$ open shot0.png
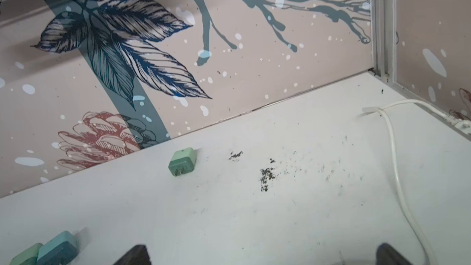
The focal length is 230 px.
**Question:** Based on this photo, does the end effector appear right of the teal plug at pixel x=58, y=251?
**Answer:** Yes

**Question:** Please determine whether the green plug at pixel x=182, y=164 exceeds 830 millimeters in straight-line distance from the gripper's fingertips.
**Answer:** No

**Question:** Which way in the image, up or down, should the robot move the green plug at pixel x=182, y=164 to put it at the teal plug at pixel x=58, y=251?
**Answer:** down

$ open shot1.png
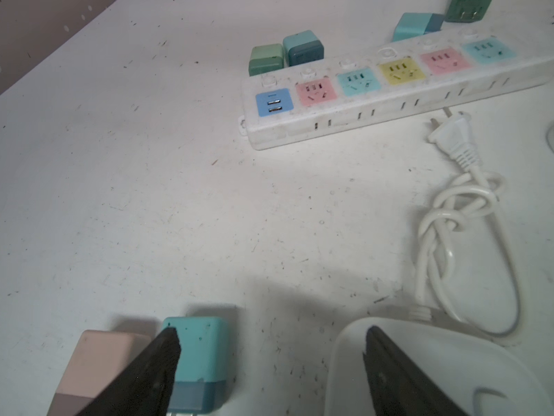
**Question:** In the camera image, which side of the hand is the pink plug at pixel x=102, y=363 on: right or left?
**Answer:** left

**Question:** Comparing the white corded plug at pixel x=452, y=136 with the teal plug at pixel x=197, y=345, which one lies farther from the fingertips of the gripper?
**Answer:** white corded plug

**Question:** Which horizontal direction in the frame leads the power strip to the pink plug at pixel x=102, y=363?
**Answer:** left

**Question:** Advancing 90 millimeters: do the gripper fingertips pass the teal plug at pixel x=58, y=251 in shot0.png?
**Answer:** No

